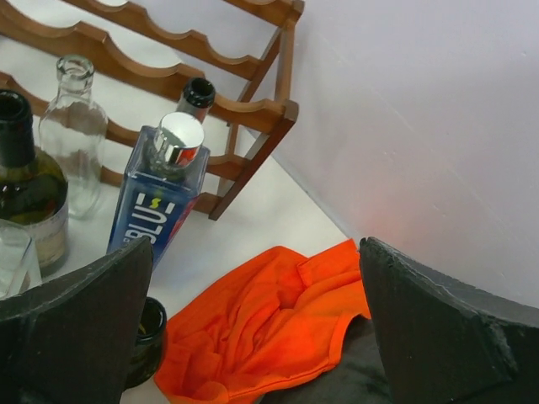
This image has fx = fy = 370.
Measuring sideways from the uncorked dark green wine bottle @ column 18, row 181, which edge of the frame, left or right, could a ruler reach in the shortest distance? Left.
Would the uncorked dark green wine bottle @ column 18, row 181 be on the right or left hand side of a person looking over the camera's shoulder? Left.
